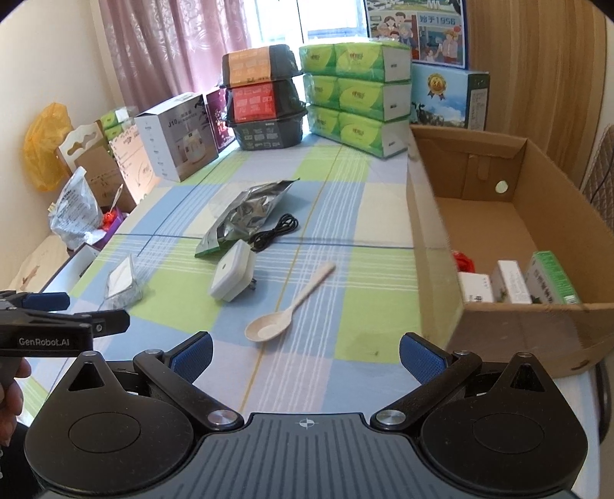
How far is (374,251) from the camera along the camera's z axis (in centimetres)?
38.6

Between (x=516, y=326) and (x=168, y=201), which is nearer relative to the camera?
(x=516, y=326)

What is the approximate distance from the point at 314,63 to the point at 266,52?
11.7 centimetres

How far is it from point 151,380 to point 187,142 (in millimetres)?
655

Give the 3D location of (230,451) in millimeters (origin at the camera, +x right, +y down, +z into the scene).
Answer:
(-15, 36, 46)

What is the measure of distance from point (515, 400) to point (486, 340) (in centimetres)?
14.0

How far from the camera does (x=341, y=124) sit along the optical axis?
0.60 m

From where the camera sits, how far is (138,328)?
334mm

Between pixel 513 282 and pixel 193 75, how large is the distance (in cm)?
178.5

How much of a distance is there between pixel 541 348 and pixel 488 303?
0.295 ft

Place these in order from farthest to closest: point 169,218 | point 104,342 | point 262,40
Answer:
point 262,40 > point 169,218 > point 104,342

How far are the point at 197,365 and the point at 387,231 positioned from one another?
356 millimetres

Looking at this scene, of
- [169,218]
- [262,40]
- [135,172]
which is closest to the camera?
[169,218]

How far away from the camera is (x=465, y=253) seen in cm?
35.4

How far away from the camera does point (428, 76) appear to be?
0.46 m

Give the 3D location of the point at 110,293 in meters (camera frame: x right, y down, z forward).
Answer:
(-0.288, 0.040, 0.351)

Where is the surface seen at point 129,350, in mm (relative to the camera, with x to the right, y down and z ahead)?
(-228, 109, 308)

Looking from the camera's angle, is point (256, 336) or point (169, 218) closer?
point (256, 336)

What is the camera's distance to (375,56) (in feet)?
1.37

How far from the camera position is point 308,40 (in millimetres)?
1317

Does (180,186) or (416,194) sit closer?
(416,194)

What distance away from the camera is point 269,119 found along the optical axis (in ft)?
1.97

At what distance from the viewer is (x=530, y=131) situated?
555mm
